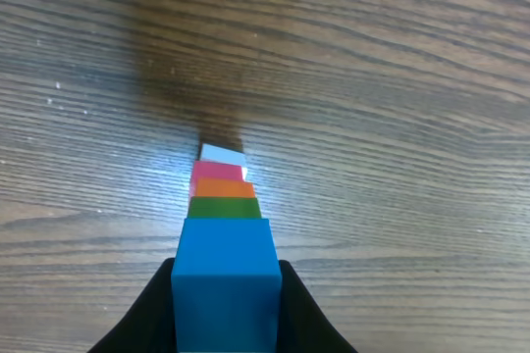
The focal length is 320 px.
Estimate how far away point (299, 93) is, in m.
0.185
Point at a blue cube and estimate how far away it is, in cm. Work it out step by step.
Pixel: (227, 277)
Edge pixels: (172, 285), (281, 285)
Apparent span = 281 - 172 = 109 px
Actual span ≈ 2.6 cm
Depth = focal length × actual span / apparent span = 320 × 2.6 / 109 = 7.6 cm
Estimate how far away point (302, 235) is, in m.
0.220
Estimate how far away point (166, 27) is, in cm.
17.1
